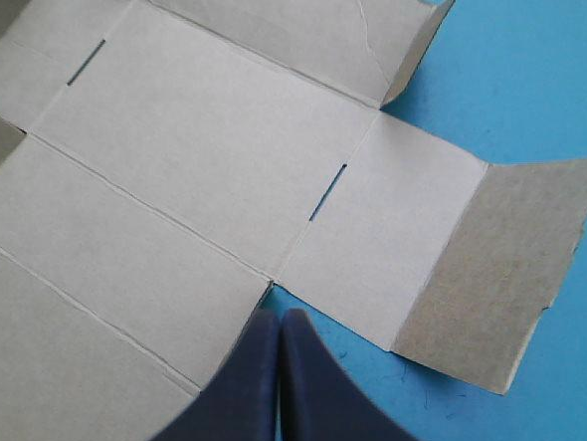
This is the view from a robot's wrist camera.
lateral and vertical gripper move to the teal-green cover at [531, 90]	227 millimetres to the right, 22 millimetres up
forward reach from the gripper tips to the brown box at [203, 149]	340 millimetres
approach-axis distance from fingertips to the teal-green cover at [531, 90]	347 millimetres
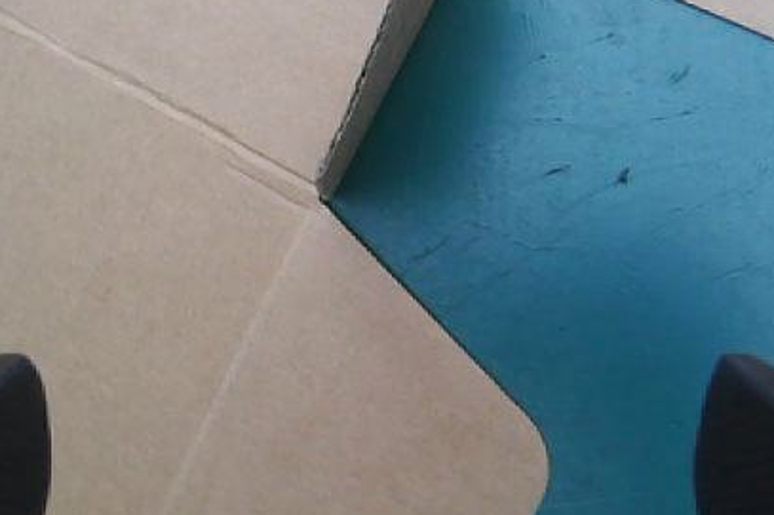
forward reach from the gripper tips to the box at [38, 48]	212 millimetres
